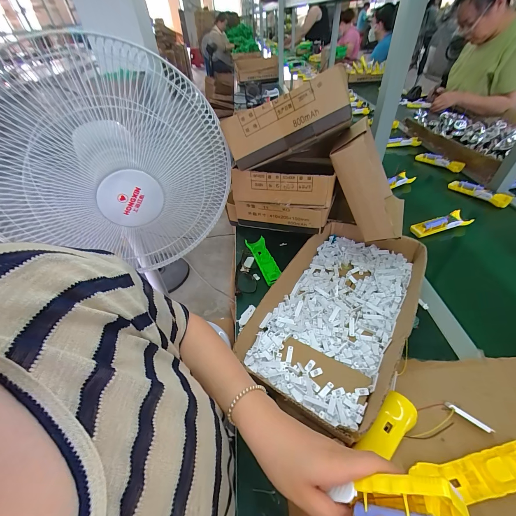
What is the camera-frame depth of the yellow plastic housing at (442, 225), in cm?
69.0
